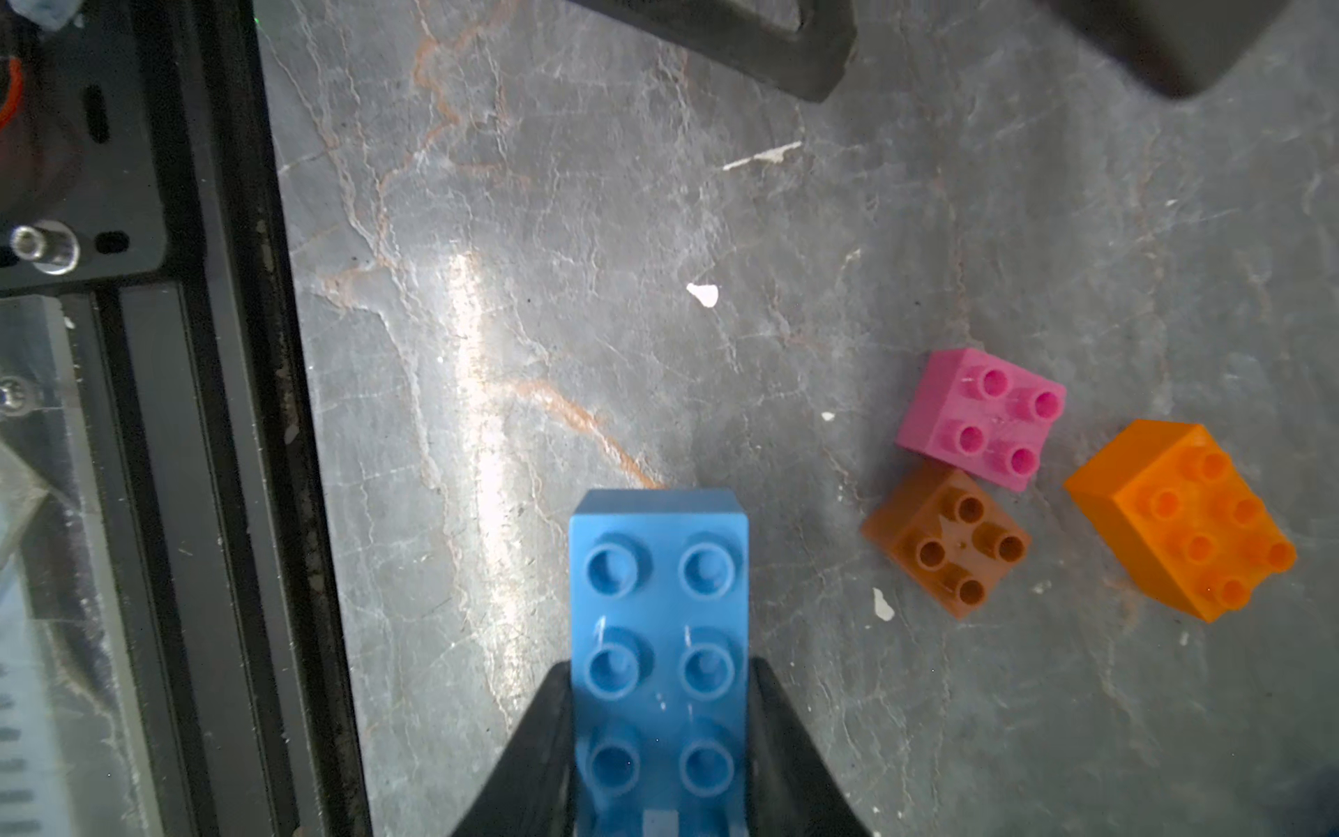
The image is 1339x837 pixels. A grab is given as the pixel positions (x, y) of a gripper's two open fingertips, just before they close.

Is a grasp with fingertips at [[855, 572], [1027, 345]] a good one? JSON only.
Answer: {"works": true}

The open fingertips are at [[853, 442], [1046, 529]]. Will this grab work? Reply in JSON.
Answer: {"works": true}

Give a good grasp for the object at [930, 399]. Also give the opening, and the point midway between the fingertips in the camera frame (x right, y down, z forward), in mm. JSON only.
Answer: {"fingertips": [[863, 445], [1041, 517]], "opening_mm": 62, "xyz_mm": [96, 19, 152]}

